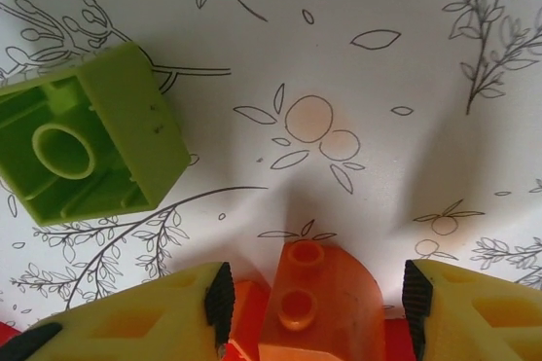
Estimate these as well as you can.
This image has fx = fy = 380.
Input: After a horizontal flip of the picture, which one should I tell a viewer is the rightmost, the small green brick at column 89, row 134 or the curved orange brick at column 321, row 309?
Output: The small green brick.
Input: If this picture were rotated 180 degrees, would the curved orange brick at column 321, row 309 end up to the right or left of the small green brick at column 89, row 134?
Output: Left.
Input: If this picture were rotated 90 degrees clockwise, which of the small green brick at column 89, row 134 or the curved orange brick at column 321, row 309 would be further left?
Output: The curved orange brick.
